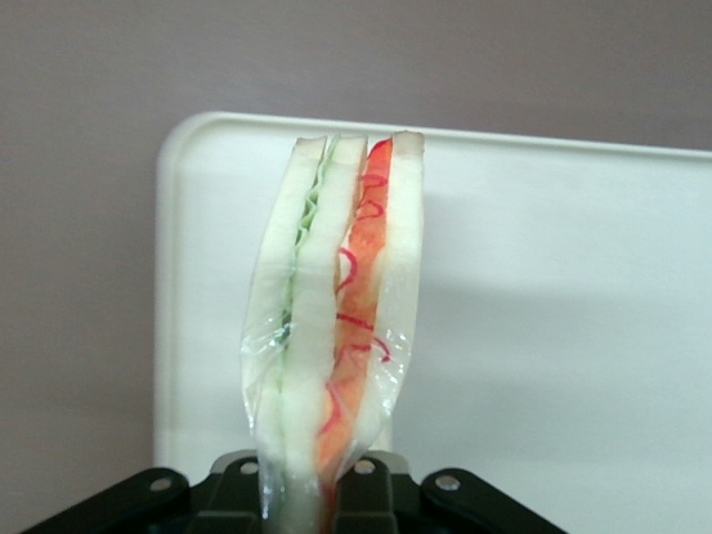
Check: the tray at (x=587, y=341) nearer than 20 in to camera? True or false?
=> true
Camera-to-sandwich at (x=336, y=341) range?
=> 4.9 in, roughly.
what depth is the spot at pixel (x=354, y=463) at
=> Depth: 4.7 in.
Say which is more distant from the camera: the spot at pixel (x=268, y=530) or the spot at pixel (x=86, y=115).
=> The spot at pixel (x=86, y=115) is deeper.
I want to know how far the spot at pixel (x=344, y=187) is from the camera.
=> That's 5.8 in.
